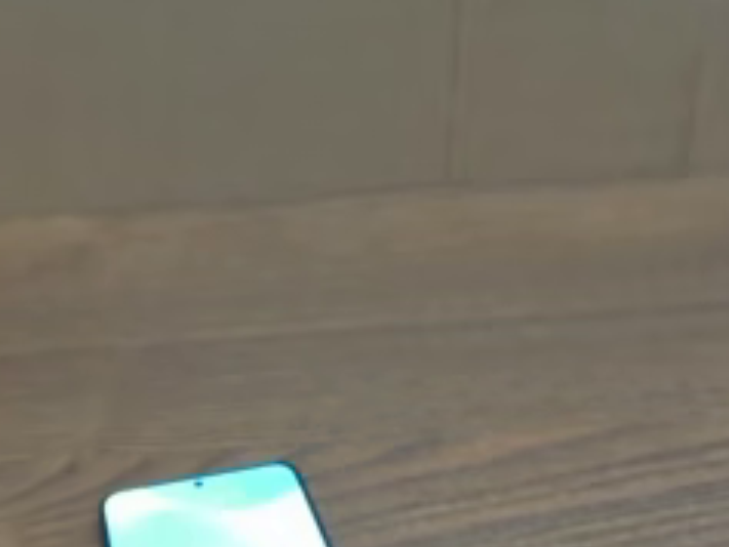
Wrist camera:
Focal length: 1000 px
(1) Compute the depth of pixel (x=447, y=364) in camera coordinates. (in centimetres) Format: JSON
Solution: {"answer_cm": 46.1}
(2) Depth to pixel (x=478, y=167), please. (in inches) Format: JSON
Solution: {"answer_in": 25.4}
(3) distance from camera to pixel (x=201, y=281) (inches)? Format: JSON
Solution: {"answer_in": 20.9}
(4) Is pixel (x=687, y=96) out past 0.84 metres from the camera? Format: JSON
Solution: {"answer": false}
